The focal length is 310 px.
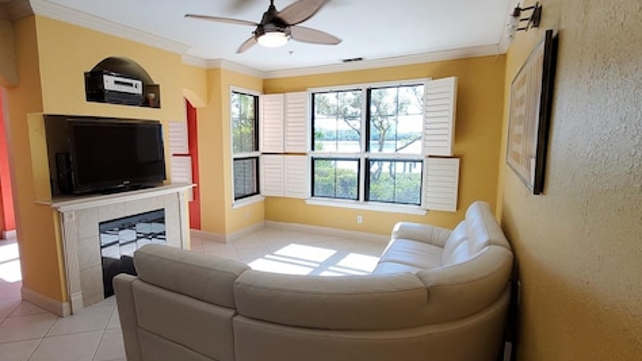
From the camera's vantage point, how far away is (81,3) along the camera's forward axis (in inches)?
82.3

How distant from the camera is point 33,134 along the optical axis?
220 centimetres

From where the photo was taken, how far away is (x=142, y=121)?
297 cm

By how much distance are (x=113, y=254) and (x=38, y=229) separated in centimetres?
62

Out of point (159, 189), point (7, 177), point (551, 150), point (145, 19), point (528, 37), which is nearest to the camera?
point (551, 150)

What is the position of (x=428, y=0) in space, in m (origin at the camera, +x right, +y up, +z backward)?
(0.79, 1.37, -2.40)

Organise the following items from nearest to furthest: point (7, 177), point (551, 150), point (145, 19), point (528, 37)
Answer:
point (551, 150)
point (528, 37)
point (145, 19)
point (7, 177)

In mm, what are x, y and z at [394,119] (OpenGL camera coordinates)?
(955, 837, -4303)

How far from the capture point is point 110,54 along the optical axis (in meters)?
2.55

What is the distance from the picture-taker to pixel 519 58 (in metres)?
2.45

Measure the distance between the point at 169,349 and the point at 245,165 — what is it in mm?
3436

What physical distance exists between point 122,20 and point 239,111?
83.0 inches

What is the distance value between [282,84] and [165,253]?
12.0 feet

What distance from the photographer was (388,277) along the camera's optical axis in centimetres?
133

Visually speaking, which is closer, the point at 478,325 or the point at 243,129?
the point at 478,325

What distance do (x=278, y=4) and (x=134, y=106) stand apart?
5.58 ft

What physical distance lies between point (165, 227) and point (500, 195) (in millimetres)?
3492

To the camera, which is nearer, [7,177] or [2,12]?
[2,12]

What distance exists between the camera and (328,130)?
15.2 ft

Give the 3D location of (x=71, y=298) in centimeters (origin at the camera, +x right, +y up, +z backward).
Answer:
(-210, -98, -240)

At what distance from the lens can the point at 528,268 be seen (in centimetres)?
161

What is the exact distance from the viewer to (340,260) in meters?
3.81

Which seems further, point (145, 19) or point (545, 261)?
point (145, 19)
